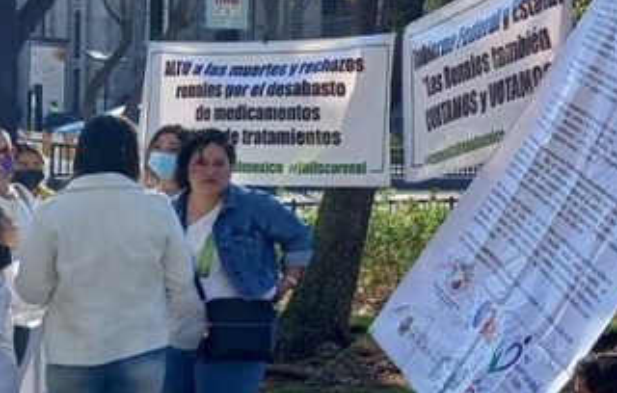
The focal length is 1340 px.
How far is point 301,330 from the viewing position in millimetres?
8777

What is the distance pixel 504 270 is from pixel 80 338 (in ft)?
5.08

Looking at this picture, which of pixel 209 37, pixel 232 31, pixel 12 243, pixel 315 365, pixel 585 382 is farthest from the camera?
pixel 209 37

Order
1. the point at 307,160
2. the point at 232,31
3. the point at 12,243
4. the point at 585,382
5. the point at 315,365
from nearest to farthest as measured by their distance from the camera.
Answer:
the point at 585,382
the point at 12,243
the point at 307,160
the point at 315,365
the point at 232,31

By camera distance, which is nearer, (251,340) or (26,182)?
(251,340)

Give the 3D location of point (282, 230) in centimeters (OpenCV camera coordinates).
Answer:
(-10, 13, 523)

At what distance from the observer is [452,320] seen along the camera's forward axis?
387cm

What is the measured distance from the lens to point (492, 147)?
5.04 m

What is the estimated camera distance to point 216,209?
5.30 metres

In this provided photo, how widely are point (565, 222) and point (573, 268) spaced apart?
6.9 inches

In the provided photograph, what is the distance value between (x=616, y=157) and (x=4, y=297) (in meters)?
2.19

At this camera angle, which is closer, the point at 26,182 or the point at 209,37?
the point at 26,182

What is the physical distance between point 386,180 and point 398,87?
7.02ft

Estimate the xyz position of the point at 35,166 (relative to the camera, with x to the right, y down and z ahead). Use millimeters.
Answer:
(-1387, -153, 6944)

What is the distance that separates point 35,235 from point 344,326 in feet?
15.3

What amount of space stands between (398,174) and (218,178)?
24.0 m

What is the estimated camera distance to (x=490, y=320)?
3.62 meters

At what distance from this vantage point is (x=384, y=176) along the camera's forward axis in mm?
6712

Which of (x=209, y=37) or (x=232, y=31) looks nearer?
(x=232, y=31)

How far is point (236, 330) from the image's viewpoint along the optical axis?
504 centimetres

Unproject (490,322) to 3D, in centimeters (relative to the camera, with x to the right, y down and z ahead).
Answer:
(49, 34, 361)

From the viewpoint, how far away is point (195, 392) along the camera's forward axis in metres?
5.17

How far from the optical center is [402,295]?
14.0 ft
